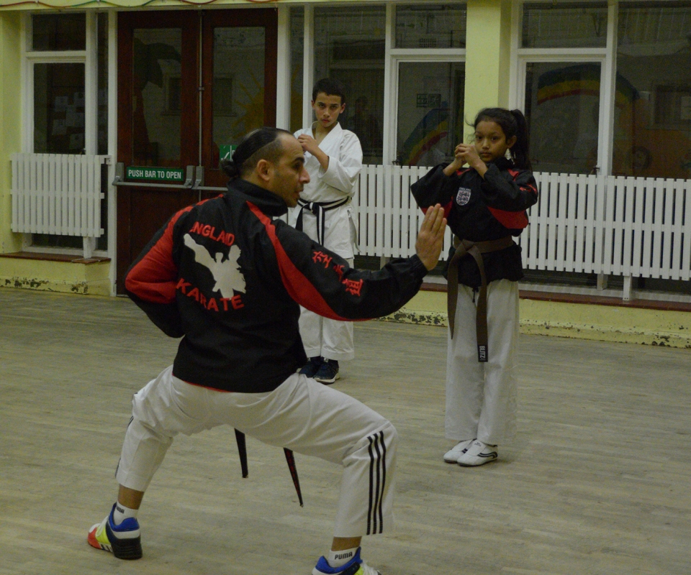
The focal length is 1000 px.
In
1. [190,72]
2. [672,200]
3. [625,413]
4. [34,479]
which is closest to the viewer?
[34,479]

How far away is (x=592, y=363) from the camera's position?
6.89m

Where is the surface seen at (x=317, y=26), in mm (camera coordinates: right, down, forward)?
(-252, -2318, 8836)

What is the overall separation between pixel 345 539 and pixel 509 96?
5970 millimetres

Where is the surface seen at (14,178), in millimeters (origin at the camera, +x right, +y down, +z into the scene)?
(-3219, -1059, 9688)

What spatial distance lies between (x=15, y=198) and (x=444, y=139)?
13.9 feet

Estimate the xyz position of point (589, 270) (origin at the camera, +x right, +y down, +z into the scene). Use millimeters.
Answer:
(1939, -134, 7914)

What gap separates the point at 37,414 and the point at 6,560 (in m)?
1.99

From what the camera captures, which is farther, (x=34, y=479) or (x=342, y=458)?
(x=34, y=479)

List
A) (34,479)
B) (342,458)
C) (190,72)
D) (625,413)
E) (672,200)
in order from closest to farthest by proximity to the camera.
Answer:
(342,458)
(34,479)
(625,413)
(672,200)
(190,72)

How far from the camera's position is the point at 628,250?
7.77m

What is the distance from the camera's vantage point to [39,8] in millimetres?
9336

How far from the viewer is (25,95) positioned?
9852 millimetres

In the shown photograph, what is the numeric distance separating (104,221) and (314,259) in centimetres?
704

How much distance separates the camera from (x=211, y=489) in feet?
13.5

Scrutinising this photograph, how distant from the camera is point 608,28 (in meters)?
7.96

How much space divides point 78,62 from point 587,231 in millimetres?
5139

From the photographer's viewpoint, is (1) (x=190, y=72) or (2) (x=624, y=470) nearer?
(2) (x=624, y=470)

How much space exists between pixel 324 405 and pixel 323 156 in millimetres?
2913

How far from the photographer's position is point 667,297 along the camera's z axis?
7949 millimetres

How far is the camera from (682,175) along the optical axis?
790cm

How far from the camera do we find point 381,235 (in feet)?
27.8

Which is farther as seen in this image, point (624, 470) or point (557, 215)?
point (557, 215)
